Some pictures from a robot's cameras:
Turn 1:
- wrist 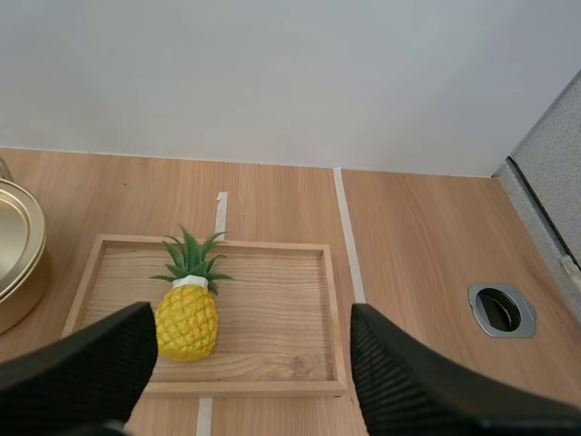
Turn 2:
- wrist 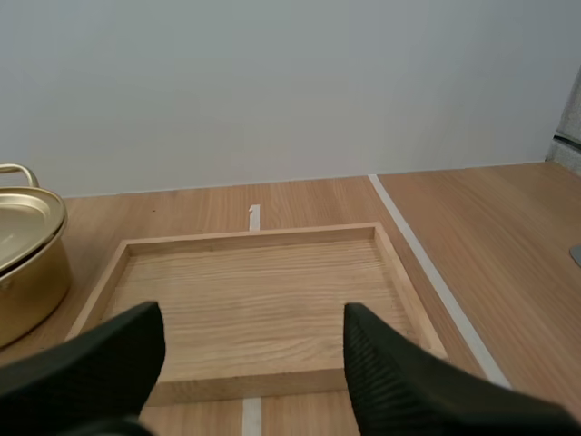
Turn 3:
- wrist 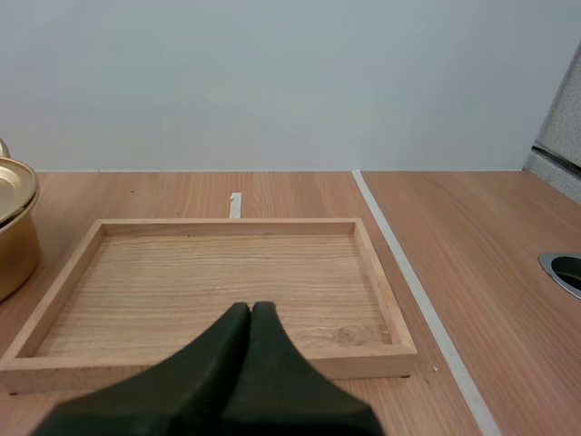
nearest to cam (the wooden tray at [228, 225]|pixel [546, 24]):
The wooden tray at [228, 225]
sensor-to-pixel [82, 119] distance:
42 cm
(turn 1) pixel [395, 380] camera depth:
8 cm
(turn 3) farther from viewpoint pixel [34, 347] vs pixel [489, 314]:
Pixel [489, 314]
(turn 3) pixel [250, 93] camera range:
42 cm
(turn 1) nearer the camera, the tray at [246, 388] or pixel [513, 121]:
The tray at [246, 388]
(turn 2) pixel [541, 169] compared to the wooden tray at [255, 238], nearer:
The wooden tray at [255, 238]
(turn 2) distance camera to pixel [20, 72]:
39 cm
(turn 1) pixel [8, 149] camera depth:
46 cm
